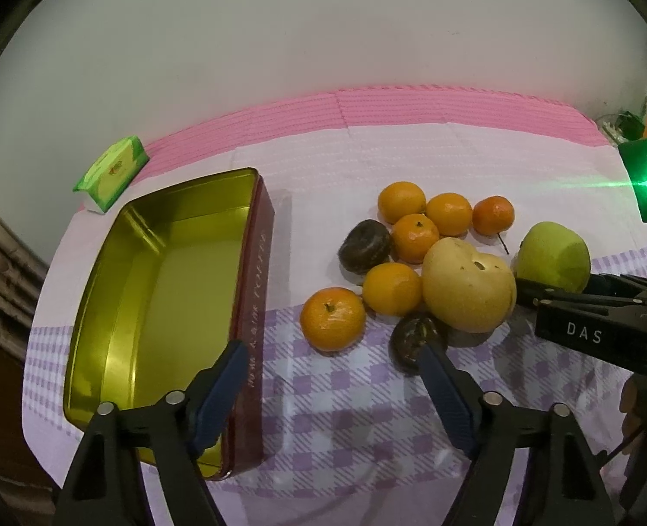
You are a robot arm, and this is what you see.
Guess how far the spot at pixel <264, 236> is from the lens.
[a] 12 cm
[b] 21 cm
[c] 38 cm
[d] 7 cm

b

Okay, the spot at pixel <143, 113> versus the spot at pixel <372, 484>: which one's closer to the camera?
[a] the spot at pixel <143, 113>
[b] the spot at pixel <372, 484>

b

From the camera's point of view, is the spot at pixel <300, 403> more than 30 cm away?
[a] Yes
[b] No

b

